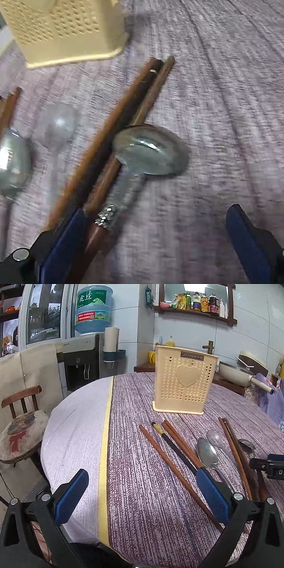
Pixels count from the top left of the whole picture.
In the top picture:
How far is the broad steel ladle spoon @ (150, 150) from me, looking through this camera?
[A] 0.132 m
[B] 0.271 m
[A]

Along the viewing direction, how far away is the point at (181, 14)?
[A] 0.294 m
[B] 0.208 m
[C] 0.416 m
[A]

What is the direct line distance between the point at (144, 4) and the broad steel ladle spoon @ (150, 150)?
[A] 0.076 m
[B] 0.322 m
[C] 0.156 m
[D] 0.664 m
[B]

